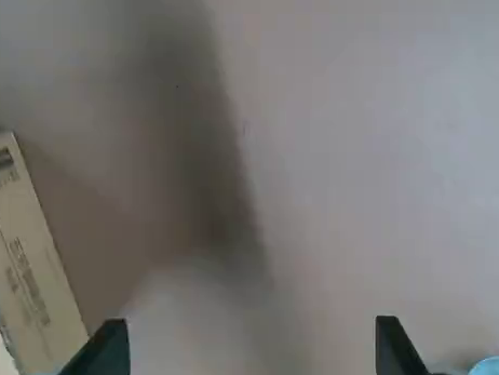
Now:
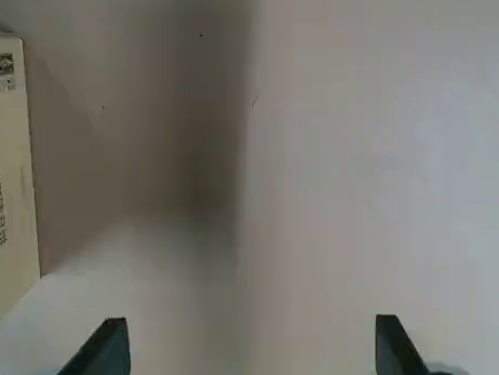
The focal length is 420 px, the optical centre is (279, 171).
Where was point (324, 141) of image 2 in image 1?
[316, 141]
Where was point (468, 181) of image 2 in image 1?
[462, 138]
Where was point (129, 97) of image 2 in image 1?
[125, 155]
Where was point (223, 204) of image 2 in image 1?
[240, 228]
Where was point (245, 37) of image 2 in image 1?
[214, 68]
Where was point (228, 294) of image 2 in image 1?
[270, 312]
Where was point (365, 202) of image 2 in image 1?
[372, 187]
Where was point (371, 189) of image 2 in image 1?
[373, 173]
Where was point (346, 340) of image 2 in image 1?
hidden
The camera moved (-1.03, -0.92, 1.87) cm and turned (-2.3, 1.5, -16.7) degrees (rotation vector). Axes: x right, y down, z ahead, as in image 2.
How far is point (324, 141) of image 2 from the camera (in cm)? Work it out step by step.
In image 1: (316, 141)
Lens distortion: small
With the camera's turn undone = (316, 141) rotated by (2.3, -1.5, 16.7) degrees = (315, 135)
Parallax in x = 315 - 324 = -9 px, too small to triangulate
Estimated depth: about 53.6 cm
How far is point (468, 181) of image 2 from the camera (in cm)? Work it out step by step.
In image 1: (462, 138)
Lens distortion: small
With the camera's turn undone = (462, 138) rotated by (2.3, -1.5, 16.7) degrees = (454, 174)
Parallax in x = 454 - 468 = -14 px
Pixels from centre = 454 - 279 = 175 px
Depth = (focal length * move right - pixels from centre * move ahead) / parallax = (420 * (-1.03) - 175 * 1.87) / (-14) = (-432.6 - 327.25) / (-14) = -759.85 / (-14) = 54.3 cm
